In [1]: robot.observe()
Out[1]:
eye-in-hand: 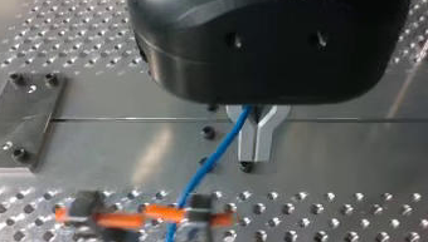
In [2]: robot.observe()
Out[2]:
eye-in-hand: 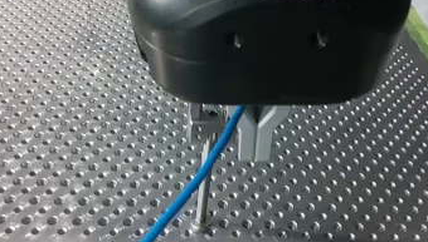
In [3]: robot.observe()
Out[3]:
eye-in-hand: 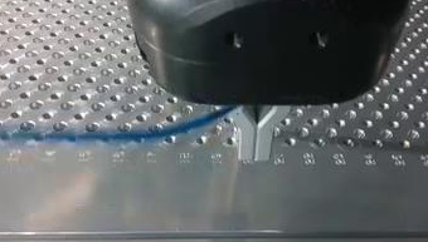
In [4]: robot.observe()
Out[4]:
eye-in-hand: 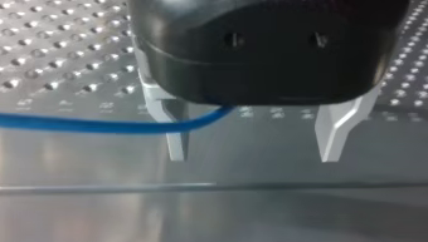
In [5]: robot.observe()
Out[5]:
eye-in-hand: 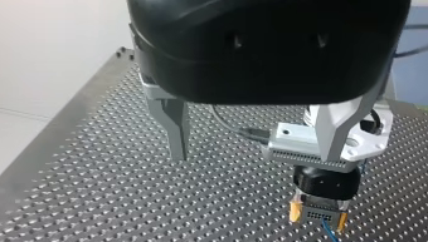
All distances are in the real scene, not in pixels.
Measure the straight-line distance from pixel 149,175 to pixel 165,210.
0.071 metres
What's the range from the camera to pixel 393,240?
0.532 metres
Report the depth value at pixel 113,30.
1.405 metres
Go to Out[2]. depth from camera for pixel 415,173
0.387 metres
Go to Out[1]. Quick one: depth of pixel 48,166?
0.294 metres
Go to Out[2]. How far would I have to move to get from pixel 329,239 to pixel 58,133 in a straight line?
0.278 metres
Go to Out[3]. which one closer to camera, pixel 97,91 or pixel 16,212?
pixel 16,212
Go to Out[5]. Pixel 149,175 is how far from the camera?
0.579 metres
